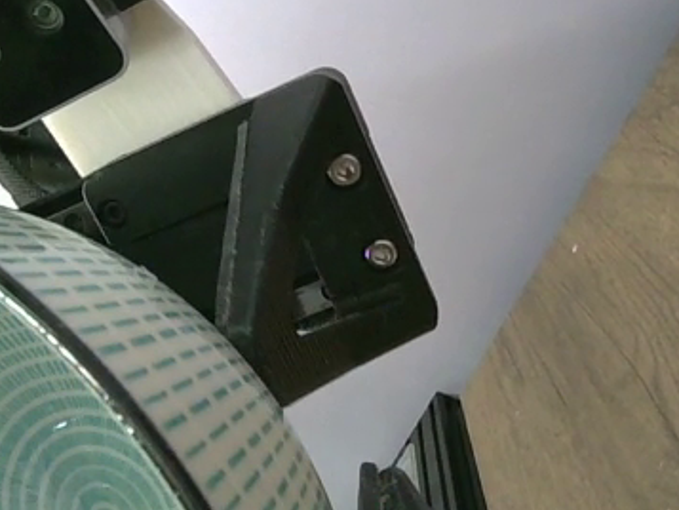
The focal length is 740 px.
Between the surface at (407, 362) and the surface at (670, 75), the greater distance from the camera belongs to the surface at (407, 362).
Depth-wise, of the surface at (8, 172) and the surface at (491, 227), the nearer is the surface at (8, 172).
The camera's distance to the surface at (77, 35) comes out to 6.8 inches.
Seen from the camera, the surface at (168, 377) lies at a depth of 2.6 inches.
